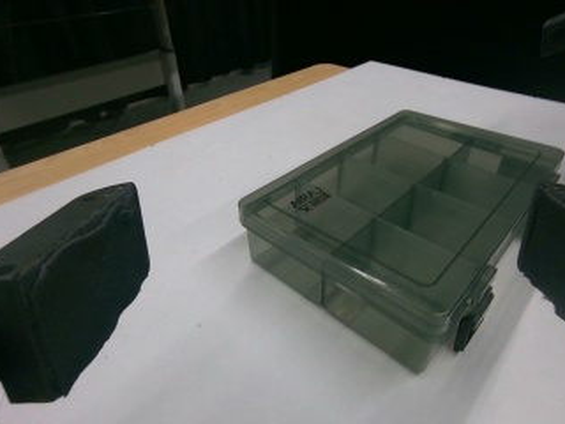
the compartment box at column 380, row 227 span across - 13.4 centimeters
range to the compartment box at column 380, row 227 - 22.2 centimeters
